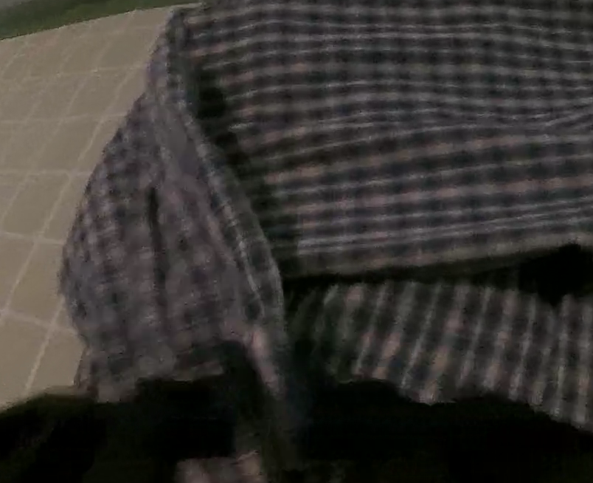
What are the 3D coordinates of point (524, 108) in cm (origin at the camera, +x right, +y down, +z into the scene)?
(9.4, -5.3, 20.7)

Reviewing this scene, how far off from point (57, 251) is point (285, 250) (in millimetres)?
154

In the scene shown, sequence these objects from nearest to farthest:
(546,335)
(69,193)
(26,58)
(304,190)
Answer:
(546,335) → (304,190) → (69,193) → (26,58)

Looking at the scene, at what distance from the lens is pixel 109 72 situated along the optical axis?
1.156ft

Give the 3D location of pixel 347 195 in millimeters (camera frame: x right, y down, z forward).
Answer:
(17, -15, 184)

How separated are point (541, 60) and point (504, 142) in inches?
2.81

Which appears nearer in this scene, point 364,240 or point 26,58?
point 364,240

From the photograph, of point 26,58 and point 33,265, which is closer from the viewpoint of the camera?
point 33,265

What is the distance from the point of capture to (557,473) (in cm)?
6.3

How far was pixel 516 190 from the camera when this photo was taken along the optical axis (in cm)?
16.6

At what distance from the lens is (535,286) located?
163 millimetres

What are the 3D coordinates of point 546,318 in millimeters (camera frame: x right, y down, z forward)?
(77, 24, 156)

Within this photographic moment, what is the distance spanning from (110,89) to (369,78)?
198 millimetres

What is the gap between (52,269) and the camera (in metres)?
0.27

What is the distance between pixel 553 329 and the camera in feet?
0.51

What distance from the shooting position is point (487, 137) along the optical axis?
0.582 feet

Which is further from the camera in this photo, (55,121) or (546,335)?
(55,121)

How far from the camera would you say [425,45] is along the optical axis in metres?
0.23

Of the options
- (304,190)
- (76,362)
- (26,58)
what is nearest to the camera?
(304,190)

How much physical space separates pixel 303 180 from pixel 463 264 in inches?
2.58

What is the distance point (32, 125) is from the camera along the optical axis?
0.34 m

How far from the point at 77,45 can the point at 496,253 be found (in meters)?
0.36

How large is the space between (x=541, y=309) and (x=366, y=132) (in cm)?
8.7
